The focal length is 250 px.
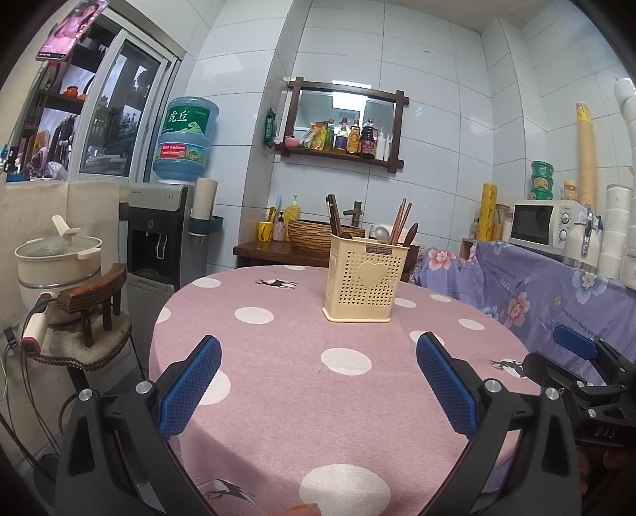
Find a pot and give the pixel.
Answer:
(60, 254)

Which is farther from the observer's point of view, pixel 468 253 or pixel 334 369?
pixel 468 253

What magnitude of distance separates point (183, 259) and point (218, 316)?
0.676m

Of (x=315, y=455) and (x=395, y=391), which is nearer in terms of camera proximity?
(x=315, y=455)

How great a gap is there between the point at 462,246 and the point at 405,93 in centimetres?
112.4

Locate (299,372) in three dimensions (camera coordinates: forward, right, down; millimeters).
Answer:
(286, -24, 134)

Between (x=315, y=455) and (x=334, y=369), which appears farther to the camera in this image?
(x=334, y=369)

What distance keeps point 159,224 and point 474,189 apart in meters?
1.837

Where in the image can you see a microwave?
[545, 222]

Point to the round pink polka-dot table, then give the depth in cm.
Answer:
[302,381], 27.0 cm

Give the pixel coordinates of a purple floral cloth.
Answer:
[537,286]

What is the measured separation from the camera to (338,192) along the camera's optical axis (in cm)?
145.2

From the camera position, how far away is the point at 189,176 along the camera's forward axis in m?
0.928

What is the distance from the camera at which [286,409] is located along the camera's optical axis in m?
0.219

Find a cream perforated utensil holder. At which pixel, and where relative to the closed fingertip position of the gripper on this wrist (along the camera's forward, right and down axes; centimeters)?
[365,277], offset (31.3, 8.5, -1.5)

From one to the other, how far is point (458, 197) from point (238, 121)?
1.406 m

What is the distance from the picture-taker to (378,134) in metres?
1.282

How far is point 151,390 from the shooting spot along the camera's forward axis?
0.201 feet

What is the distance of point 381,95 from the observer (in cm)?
124.8

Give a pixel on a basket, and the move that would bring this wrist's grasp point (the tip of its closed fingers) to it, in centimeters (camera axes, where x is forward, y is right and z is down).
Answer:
(310, 234), offset (95.4, -3.6, -17.6)

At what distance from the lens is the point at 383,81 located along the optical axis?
1262 millimetres

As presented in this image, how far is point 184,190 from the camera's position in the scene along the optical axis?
82.7 cm

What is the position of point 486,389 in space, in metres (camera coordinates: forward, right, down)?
(0.061, 0.058, 0.042)
